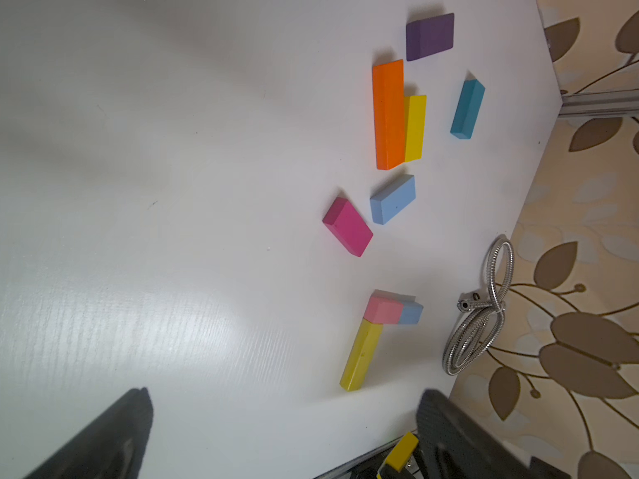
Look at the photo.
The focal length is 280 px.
Q: How far must the fingertips go to be at the pink block at pixel 345,222?
A: 4.7cm
B: 7.6cm
C: 12.1cm
D: 19.4cm
A: D
Q: Operator question: is the long yellow block at pixel 369,331 on the right of the gripper?
A: No
B: Yes
A: B
Q: What lateral correction lines the TCP up with the blue block at pixel 394,197?
A: 11.9cm to the right
B: 11.9cm to the left
A: A
Q: To grab the orange block at pixel 389,73, do I steer left or right?
A: left
B: right
A: B
